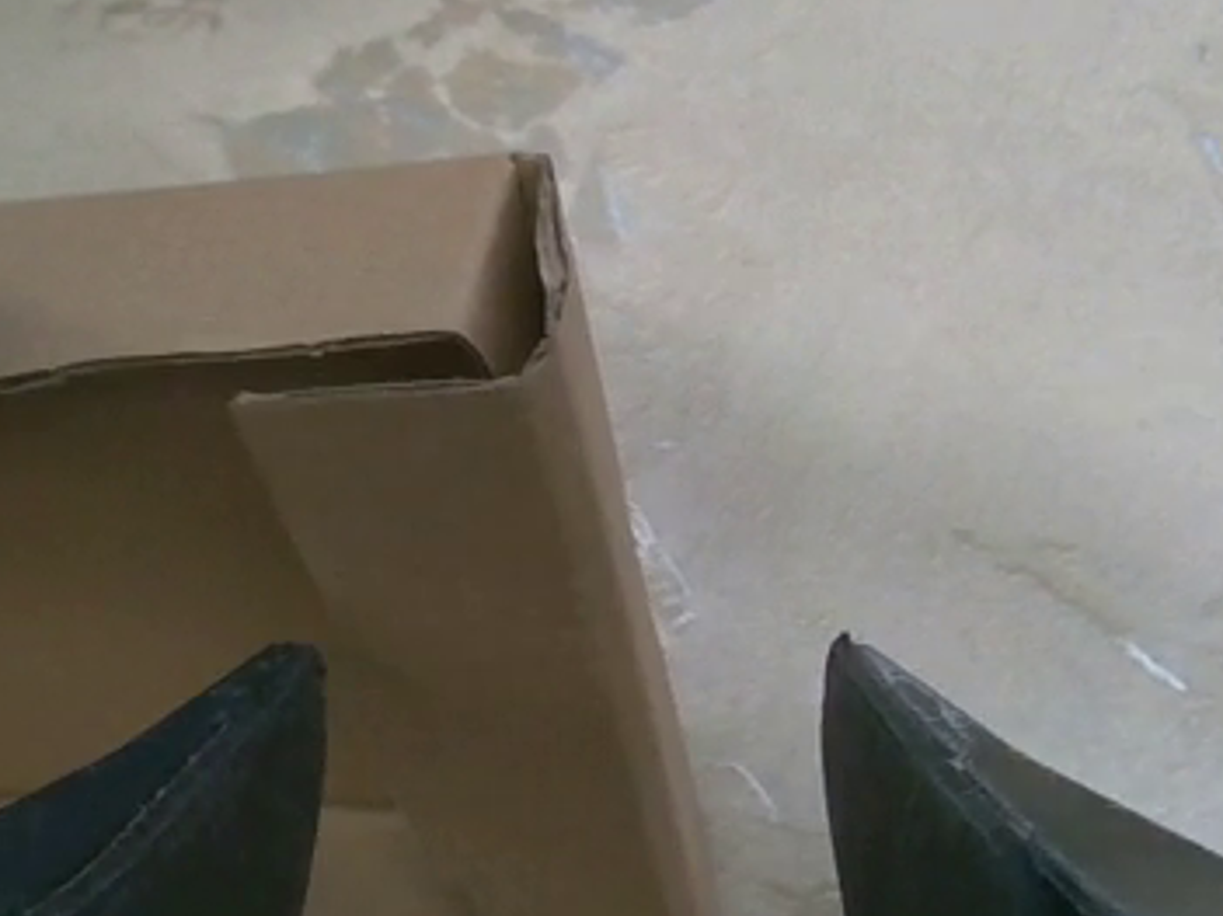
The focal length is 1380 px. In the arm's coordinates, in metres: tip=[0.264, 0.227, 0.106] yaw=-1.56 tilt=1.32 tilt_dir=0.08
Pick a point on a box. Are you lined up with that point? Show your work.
Box: pixel (196, 426)
Where the gripper would land if it went straight down: (565, 673)
Gap right in the image ≈ -0.043 m
Gap up in the image ≈ 0.030 m
Image right, in the arm's axes = (cos(yaw), sin(yaw)) = (cos(-1.56), sin(-1.56)) = (0.011, -1.000)
Image up, in the arm's axes = (-sin(yaw), cos(yaw)) = (1.000, 0.011)
Move = gap right × image right + gap up × image up = -0.043 × (0.011, -1.000) + 0.030 × (1.000, 0.011) = (0.030, 0.043) m
Goal = tip + move = (0.264, 0.227) + (0.030, 0.043) = (0.294, 0.270) m
Distance to move = √(0.030² + 0.043²) = 0.052 m
Lined up (within 0.02 m)? 0.052 ≥ 0.02, so no
